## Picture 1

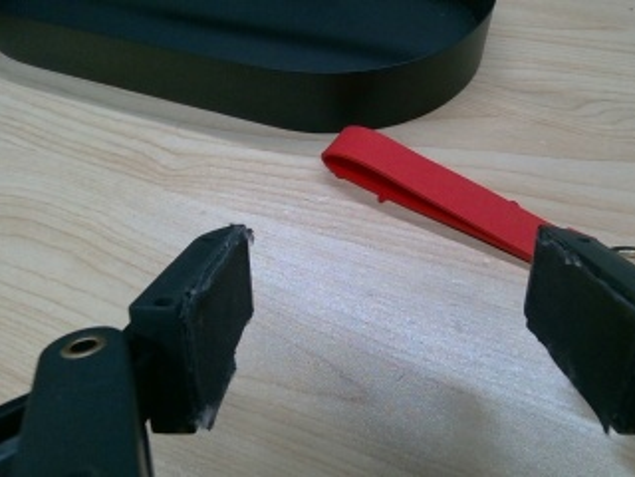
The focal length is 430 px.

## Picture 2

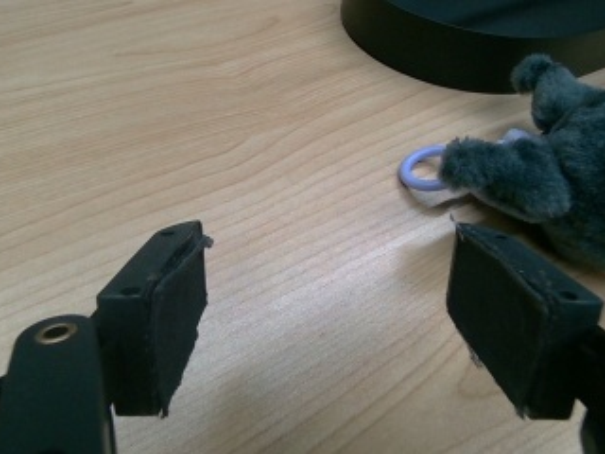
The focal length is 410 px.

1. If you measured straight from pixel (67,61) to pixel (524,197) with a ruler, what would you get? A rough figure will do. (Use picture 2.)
8 in
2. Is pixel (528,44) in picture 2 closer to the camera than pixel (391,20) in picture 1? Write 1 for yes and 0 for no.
1
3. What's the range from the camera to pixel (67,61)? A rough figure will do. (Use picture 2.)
8 in
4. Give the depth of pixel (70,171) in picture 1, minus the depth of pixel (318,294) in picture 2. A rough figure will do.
2 in
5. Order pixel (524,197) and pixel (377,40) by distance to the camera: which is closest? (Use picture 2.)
pixel (524,197)
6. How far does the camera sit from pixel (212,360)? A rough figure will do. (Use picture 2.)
5 in
